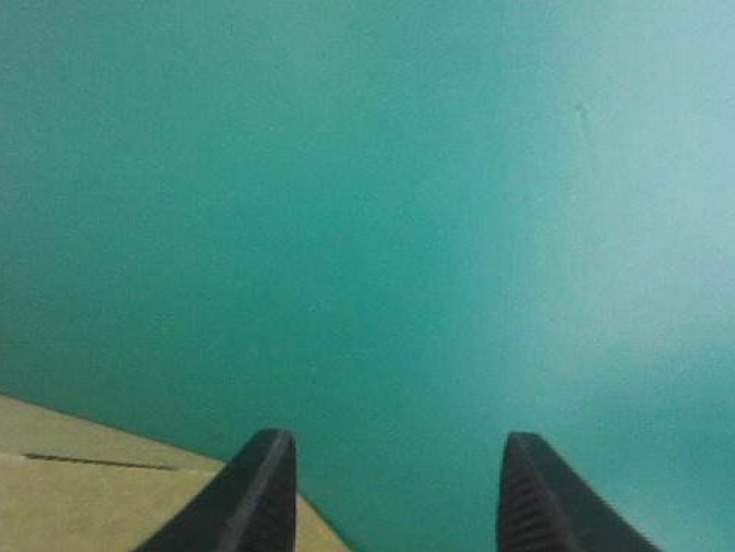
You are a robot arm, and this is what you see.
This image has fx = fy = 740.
[request] Work out how far the gripper fingertips are from the teal-green cover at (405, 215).
A. 48.5 cm
B. 23.5 cm
C. 33.7 cm
D. 16.3 cm
[reply] D
